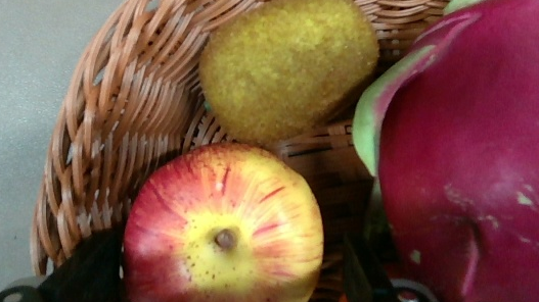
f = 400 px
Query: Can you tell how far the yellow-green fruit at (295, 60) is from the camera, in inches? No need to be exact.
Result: Roughly 5 in.
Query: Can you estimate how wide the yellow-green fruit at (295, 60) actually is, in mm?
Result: Roughly 64 mm.
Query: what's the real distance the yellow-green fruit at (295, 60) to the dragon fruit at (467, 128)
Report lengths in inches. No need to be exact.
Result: Roughly 2 in.
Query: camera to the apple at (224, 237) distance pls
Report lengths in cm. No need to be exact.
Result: Roughly 13 cm.
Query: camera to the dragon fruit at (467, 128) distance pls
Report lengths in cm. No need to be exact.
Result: Roughly 10 cm.
